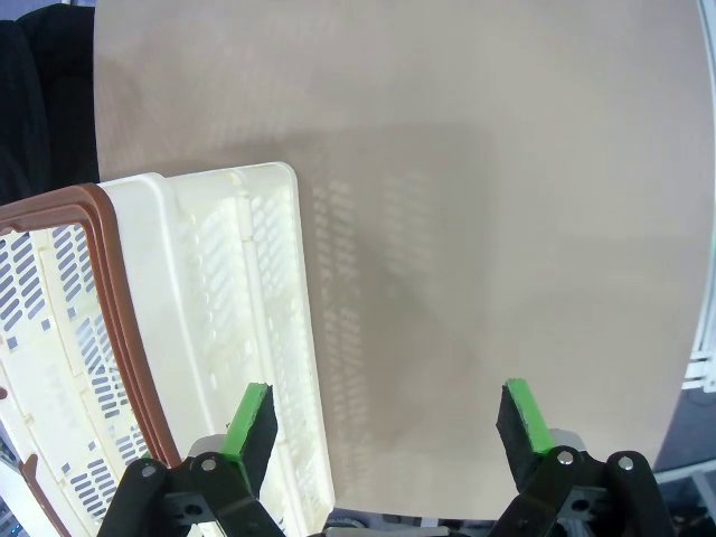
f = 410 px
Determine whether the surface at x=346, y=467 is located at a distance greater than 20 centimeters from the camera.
yes
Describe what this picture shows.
A cream plastic basket with a brown rim lies on its side on a beige table, with two black gripper fingers with green tips at the bottom of the view.
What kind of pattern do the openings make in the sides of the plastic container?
The sides have rows of small slanted slots.
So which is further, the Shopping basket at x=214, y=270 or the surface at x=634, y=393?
the surface at x=634, y=393
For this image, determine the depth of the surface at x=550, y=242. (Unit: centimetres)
approx. 28.9 centimeters
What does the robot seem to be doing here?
Possibly reaching for or handling a basket
